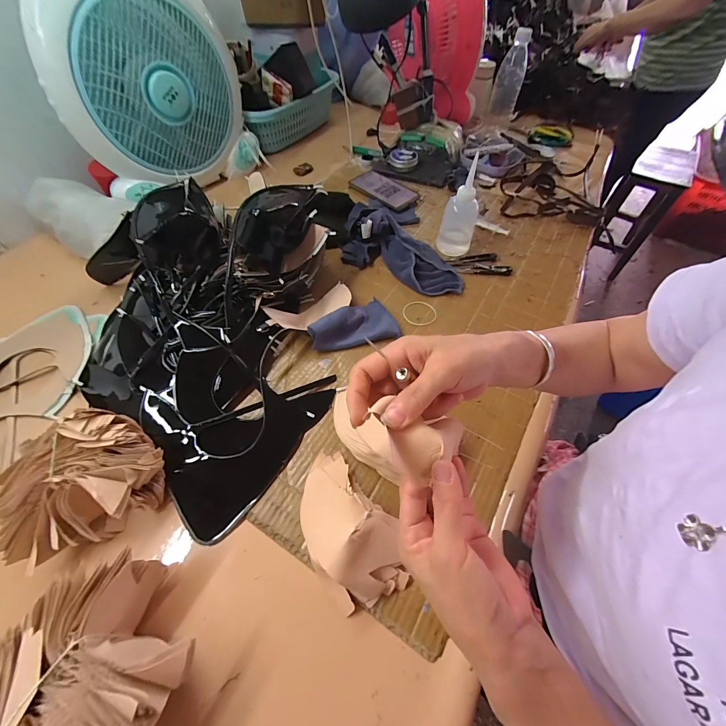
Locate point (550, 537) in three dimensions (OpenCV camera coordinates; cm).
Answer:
(18.1, 16.9, 31.6)

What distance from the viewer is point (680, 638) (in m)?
0.167

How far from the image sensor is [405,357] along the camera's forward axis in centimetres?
25.0

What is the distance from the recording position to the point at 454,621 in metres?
0.198

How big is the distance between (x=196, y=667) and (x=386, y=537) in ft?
0.718

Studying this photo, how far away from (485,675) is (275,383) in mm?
389

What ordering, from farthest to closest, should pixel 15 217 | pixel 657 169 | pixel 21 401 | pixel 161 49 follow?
1. pixel 657 169
2. pixel 15 217
3. pixel 161 49
4. pixel 21 401

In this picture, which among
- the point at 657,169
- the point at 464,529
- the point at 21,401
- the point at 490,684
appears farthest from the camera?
the point at 657,169

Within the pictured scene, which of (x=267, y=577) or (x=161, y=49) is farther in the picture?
(x=161, y=49)

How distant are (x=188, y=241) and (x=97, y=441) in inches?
12.08

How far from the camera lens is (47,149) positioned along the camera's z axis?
64.5 cm

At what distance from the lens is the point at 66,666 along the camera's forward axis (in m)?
0.259

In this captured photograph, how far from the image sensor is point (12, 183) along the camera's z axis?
2.042 ft

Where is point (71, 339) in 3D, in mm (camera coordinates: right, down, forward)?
(-476, -39, 531)

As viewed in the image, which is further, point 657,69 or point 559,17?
point 559,17

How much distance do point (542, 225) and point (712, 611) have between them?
2.308 feet

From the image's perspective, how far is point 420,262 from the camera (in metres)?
0.610

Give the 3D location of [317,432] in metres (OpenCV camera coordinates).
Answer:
(-0.062, 0.095, 0.444)

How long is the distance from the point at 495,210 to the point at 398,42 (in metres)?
0.665

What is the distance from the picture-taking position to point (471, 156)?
0.809m

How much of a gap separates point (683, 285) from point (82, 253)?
0.882 m

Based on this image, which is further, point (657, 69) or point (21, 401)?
point (657, 69)

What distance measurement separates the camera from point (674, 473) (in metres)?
0.200
